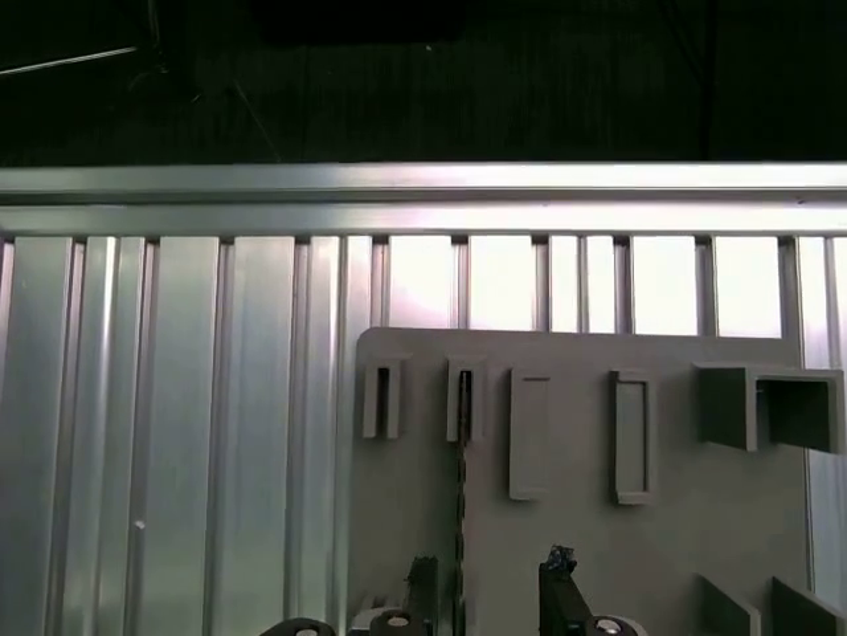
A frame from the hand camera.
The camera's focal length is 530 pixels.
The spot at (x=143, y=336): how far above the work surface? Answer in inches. ~0 inches
